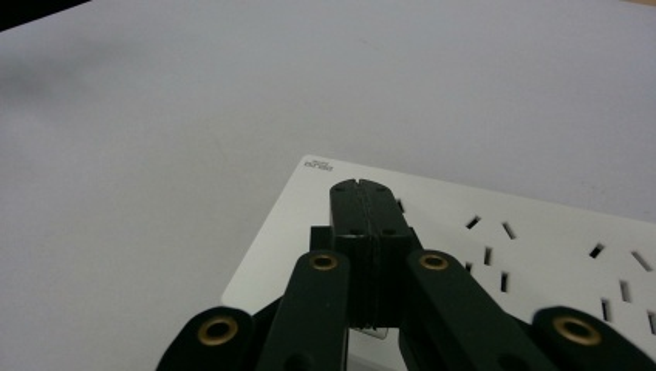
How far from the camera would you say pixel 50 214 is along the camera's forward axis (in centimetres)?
20.0

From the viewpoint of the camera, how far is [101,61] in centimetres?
32.7

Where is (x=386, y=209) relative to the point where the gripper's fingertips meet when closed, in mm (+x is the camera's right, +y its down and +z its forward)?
(7, 0, -22)

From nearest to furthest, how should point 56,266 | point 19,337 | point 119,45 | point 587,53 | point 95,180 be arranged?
point 19,337 < point 56,266 < point 95,180 < point 587,53 < point 119,45

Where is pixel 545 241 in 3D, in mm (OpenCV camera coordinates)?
(84, 22, 129)

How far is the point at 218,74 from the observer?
0.938ft

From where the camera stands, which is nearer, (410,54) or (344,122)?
(344,122)

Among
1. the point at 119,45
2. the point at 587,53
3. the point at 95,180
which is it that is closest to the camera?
the point at 95,180

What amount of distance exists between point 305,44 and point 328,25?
40 mm

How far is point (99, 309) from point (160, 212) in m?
0.057

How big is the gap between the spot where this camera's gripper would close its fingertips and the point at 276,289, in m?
0.047

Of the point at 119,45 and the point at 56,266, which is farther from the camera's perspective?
the point at 119,45

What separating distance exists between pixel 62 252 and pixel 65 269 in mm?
13

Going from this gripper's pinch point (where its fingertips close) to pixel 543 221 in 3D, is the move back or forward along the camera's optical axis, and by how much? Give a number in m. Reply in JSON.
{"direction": "forward", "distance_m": 0.022}

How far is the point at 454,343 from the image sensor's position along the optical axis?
0.051m

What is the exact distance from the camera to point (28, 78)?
0.318 metres

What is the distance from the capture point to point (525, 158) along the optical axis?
18.9cm

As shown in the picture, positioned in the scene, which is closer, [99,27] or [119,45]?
[119,45]

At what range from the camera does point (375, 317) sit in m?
0.081

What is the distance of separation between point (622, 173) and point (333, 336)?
0.199 metres

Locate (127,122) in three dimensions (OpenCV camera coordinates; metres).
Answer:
(-0.151, -0.047, 0.253)

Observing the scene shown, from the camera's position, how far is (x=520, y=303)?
115mm

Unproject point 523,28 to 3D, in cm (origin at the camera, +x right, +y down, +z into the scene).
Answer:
(16.7, -13.3, 28.4)

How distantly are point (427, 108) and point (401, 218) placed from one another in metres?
0.160

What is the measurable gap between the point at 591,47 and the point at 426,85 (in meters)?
0.135

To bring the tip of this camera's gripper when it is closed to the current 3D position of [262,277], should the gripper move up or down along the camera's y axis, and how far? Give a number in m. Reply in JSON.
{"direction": "down", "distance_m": 0.030}

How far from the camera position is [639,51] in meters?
0.244
